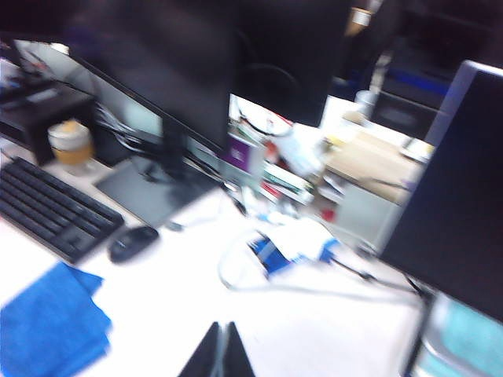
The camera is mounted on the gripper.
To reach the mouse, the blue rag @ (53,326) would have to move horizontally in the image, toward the right.
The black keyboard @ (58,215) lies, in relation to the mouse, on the left side of it in the image.
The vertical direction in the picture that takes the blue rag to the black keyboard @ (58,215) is up.
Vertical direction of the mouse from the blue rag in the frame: up
